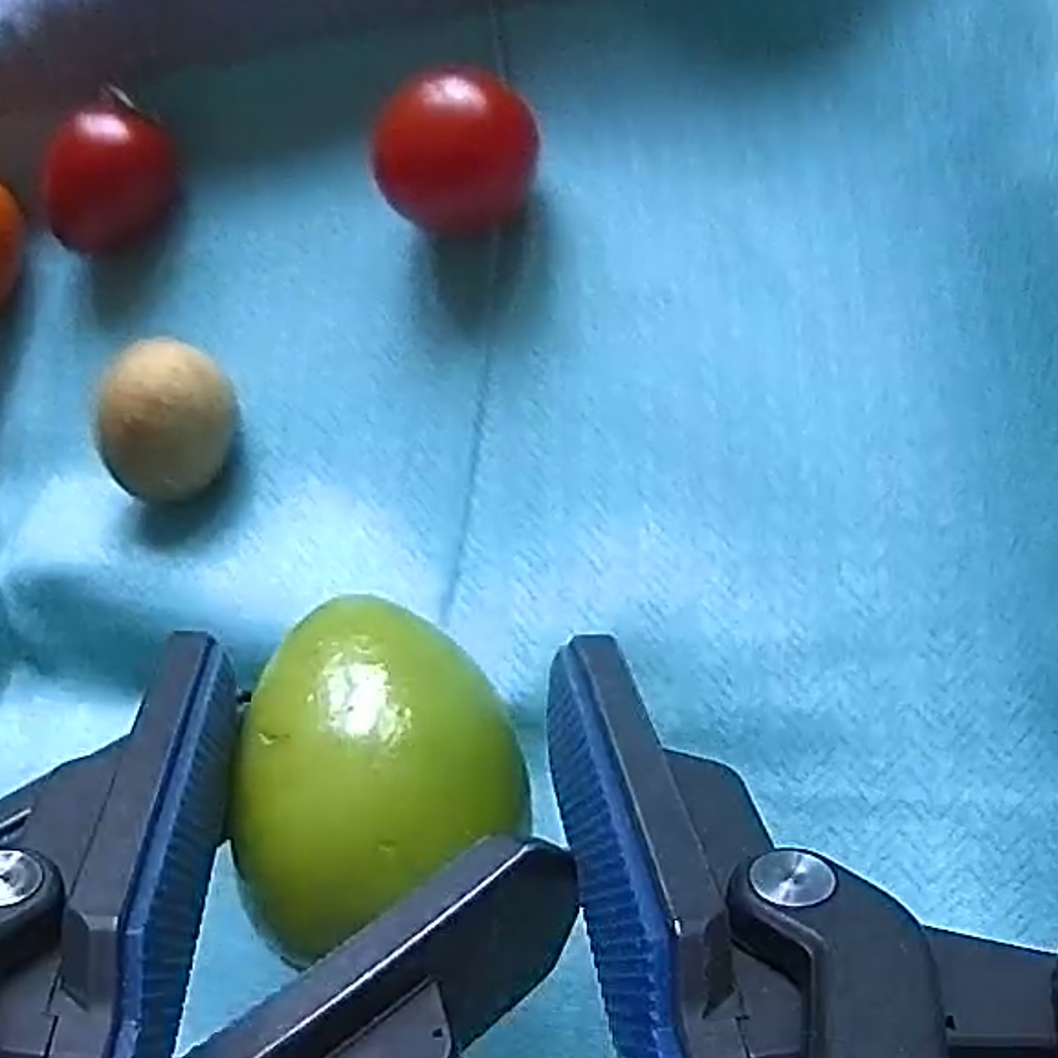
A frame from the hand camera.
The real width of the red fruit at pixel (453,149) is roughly 2.7 cm.
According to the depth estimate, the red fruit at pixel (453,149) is 17.8 cm from the camera.
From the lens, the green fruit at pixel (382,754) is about 10.9 cm away.
